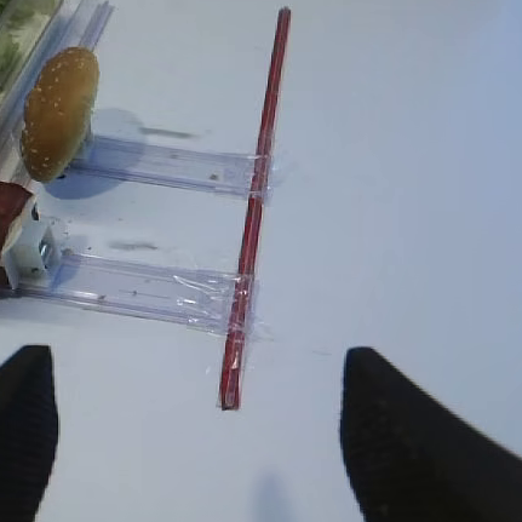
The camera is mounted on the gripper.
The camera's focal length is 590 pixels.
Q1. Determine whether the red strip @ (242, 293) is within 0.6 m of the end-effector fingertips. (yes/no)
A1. yes

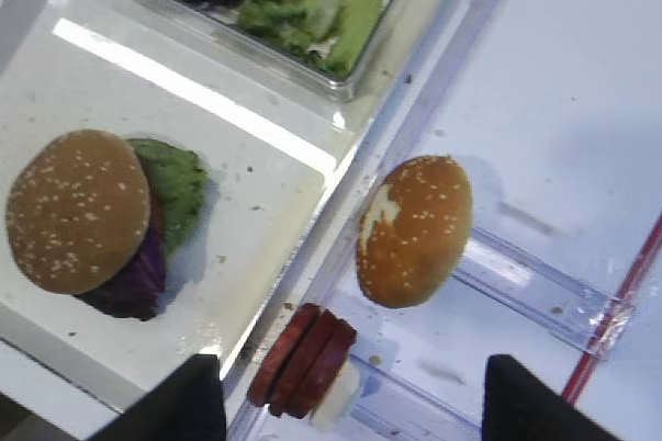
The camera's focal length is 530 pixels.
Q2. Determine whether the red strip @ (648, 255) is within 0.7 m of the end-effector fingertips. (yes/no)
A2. yes

